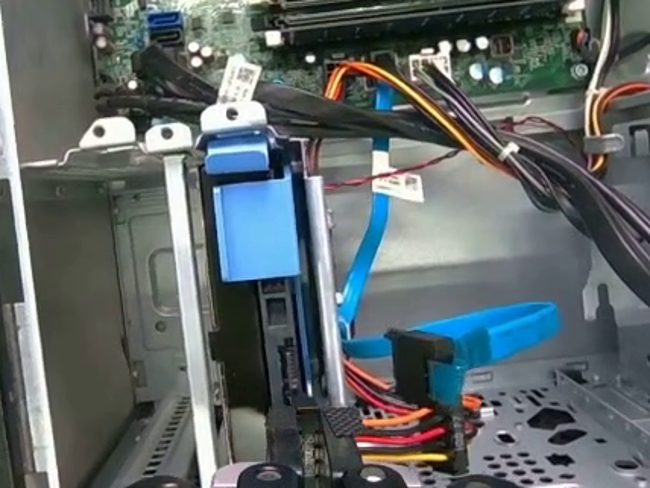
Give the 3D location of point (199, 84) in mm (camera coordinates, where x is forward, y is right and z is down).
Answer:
(231, -49, -63)

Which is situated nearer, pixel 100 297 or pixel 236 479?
pixel 236 479

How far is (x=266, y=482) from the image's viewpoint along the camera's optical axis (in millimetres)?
113

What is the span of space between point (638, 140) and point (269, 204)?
0.181m

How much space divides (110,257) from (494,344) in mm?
189

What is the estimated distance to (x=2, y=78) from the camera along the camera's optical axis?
0.142 metres

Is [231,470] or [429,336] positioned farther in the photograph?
[429,336]

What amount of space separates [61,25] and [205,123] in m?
0.132

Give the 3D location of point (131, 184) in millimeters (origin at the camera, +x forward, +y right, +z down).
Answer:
(302, -100, -30)

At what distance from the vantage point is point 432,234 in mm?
324

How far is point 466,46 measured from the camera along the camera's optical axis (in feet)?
0.941

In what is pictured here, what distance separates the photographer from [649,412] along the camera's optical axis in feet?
0.928

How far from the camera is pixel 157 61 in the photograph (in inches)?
9.44

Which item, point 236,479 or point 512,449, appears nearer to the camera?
point 236,479

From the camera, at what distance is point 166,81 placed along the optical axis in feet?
0.800

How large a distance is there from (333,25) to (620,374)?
22.4 centimetres

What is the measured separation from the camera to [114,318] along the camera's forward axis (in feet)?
0.953

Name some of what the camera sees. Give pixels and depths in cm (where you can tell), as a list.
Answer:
- coloured-wire plug (363, 421)
- seated disk (252, 230): 16.0 cm
